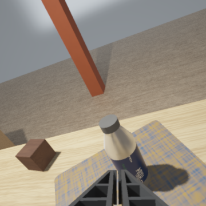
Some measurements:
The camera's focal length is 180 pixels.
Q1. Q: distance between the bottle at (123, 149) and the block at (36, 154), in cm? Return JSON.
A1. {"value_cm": 27.9}

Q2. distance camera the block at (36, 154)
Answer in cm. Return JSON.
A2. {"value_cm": 46.5}

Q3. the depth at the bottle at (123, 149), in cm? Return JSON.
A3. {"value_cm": 27.3}

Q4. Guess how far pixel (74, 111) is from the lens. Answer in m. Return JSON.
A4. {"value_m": 2.257}

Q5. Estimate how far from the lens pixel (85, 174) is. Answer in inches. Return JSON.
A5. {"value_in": 16.1}

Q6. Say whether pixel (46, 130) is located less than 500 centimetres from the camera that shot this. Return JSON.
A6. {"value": true}

